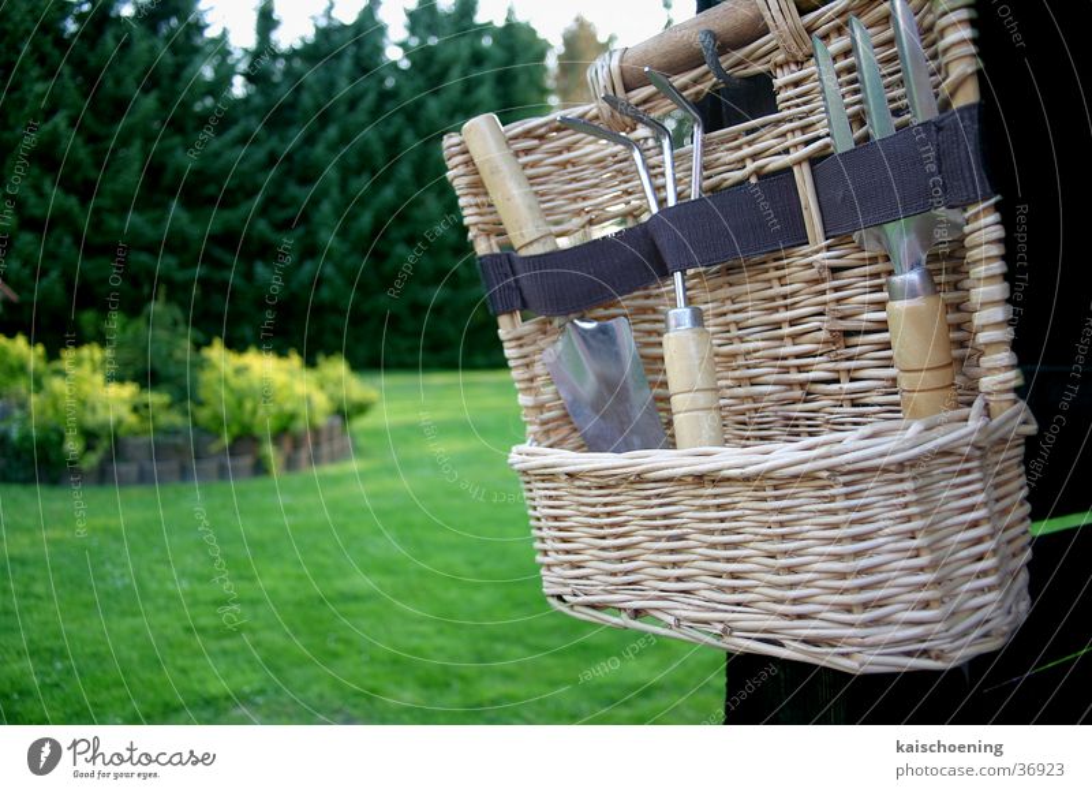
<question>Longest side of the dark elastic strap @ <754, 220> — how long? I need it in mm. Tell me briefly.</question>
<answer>Maybe 371 millimetres.</answer>
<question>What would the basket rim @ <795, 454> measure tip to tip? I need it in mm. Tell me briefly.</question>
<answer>Looks like 328 millimetres.</answer>
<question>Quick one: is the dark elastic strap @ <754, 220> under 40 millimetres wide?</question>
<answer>no</answer>
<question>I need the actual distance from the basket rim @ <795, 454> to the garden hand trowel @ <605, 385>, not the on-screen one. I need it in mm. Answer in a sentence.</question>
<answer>I'd say 229 millimetres.</answer>
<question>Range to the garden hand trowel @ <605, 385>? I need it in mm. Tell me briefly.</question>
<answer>Looks like 1167 millimetres.</answer>
